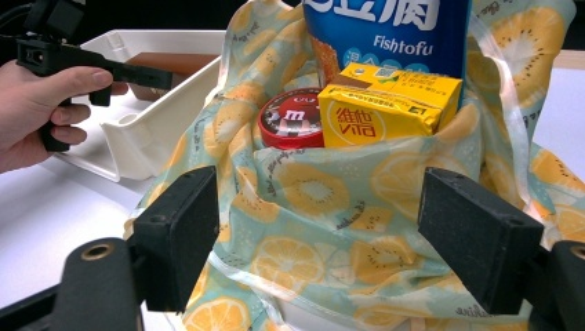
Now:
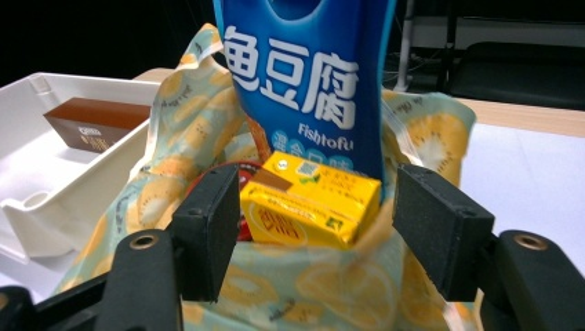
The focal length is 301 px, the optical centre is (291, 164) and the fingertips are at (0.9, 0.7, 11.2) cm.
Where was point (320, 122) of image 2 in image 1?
[399, 27]
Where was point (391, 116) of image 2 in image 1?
[473, 21]
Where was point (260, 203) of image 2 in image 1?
[340, 99]
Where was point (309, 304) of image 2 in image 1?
[379, 207]
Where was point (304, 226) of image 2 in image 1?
[384, 117]
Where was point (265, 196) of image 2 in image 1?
[345, 93]
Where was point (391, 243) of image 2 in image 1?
[470, 139]
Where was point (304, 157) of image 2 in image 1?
[380, 66]
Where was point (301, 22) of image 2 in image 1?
out of view
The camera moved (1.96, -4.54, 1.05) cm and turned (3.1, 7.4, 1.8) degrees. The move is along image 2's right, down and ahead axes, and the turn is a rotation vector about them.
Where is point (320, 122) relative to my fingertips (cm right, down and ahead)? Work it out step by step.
Same point in image 1: (399, 27)
Lens distortion: small
Corrected for the turn = (399, 27) rotated by (-3.1, -7.4, -1.8) degrees = (351, 48)
Disparity in y = 48 - 122 = -74 px
Pixels from centre = 48 - 164 = -116 px
Depth = (focal length · move down - pixels from centre · move ahead) / disparity = (301 · (-4.54) - (-116) · 1.05) / (-74) = (-1366.54 - (-121.8)) / (-74) = -1244.74 / (-74) = 16.8 cm
Right of the camera = (x - centre x) · depth / focal length = (320 - 291) · 16.8 / 301 = 1.6 cm
Down from the camera = (y - centre y) · depth / focal length = (122 - 164) · 16.8 / 301 = -2.3 cm
From the fingertips = (right, down, depth) - fingertips = (1.6, -2.3, 16.8) - (0.9, 0.7, 11.2) = (0.7, -3.0, 5.6) cm
Would closing now pinch that exact spot? no
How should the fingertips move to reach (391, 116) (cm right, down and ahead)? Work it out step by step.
Same point in image 1: (473, 21)
Lens distortion: small
Corrected for the turn = (473, 21) rotated by (-3.1, -7.4, -1.8) degrees = (416, 44)
Disparity in y = 44 - 116 = -72 px
Pixels from centre = 44 - 164 = -120 px
Depth = (focal length · move down - pixels from centre · move ahead) / disparity = (301 · (-4.54) - (-120) · 1.05) / (-72) = (-1366.54 - (-126)) / (-72) = -1240.54 / (-72) = 17.2 cm
Right of the camera = (x - centre x) · depth / focal length = (391 - 291) · 17.2 / 301 = 5.7 cm
Down from the camera = (y - centre y) · depth / focal length = (116 - 164) · 17.2 / 301 = -2.7 cm
From the fingertips = (right, down, depth) - fingertips = (5.7, -2.7, 17.2) - (0.9, 0.7, 11.2) = (4.8, -3.4, 6.0) cm
Would closing now pinch that exact spot? no
